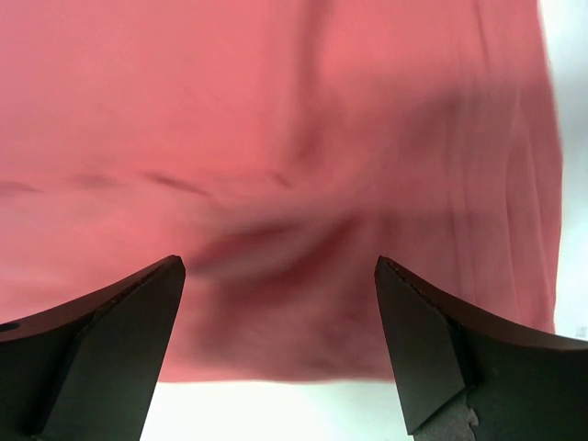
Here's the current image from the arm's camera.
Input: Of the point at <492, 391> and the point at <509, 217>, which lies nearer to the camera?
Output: The point at <492, 391>
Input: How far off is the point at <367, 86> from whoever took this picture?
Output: ~0.139 meters
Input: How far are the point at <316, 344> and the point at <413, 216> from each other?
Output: ~0.079 meters
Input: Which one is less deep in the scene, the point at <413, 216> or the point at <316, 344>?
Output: The point at <413, 216>
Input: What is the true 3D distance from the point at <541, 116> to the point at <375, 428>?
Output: ~0.167 meters
